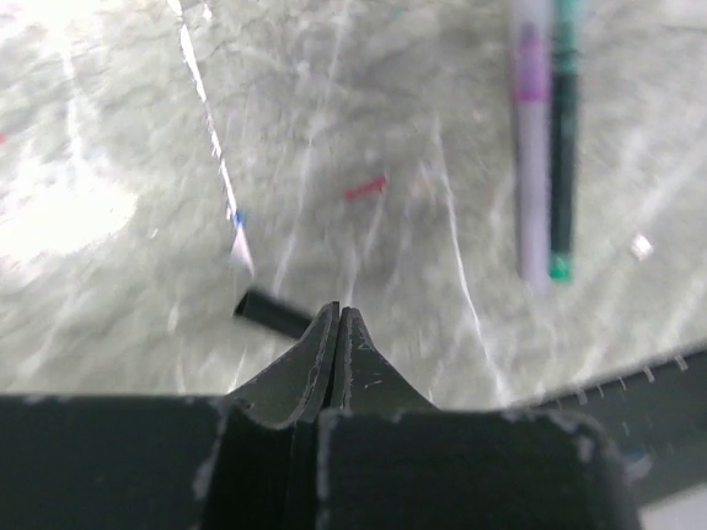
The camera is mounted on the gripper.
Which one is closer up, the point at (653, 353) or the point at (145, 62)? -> point at (145, 62)
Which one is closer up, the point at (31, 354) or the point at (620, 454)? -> point at (31, 354)
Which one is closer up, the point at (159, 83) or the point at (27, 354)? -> point at (159, 83)
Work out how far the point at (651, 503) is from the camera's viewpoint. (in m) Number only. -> 0.302
